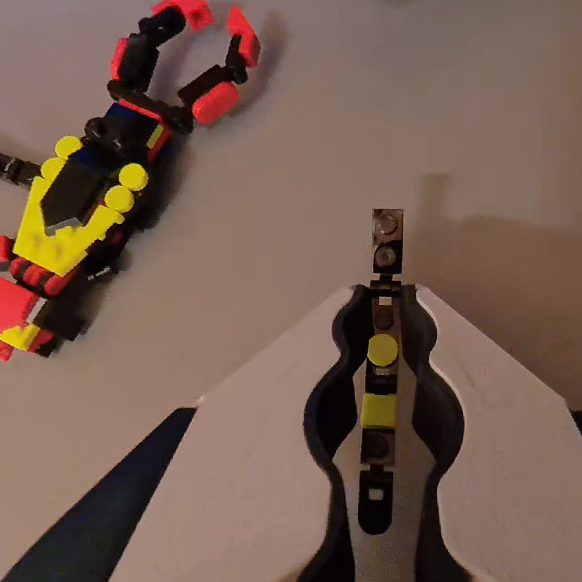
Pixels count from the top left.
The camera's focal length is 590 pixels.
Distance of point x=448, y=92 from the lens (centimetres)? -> 19.9
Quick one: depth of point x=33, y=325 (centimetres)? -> 18.4
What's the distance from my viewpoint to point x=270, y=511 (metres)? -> 0.077
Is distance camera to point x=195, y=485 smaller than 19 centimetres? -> yep
